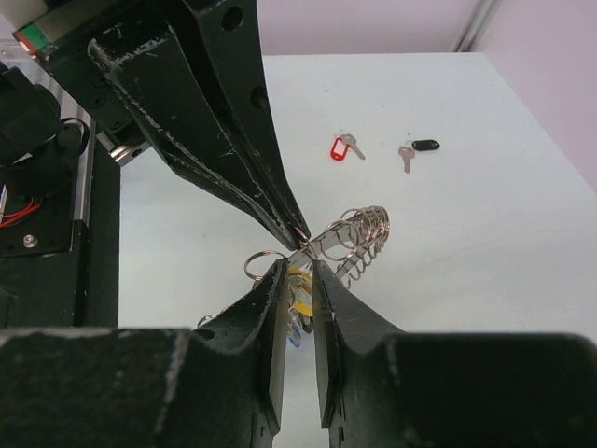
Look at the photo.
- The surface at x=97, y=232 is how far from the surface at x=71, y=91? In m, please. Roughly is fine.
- About 0.37 m.
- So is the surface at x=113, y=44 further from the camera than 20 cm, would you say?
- No.
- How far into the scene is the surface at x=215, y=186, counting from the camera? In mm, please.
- About 193 mm.
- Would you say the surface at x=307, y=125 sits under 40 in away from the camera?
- Yes.
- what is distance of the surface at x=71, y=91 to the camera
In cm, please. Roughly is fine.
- About 12 cm.
